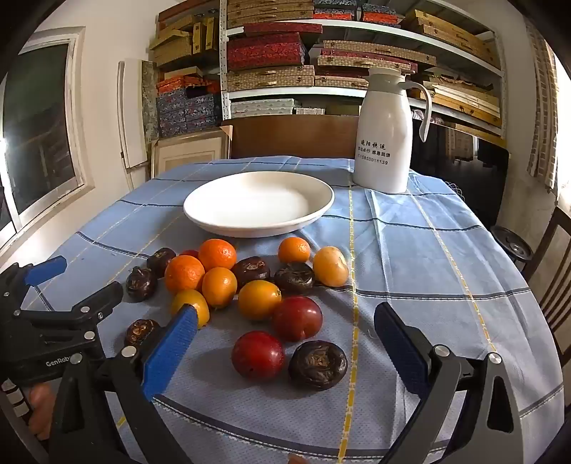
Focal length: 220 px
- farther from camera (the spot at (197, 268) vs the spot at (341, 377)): The spot at (197, 268)
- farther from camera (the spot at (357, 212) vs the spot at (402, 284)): The spot at (357, 212)
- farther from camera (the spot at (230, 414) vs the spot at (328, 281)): The spot at (328, 281)
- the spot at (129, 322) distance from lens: 7.2 in
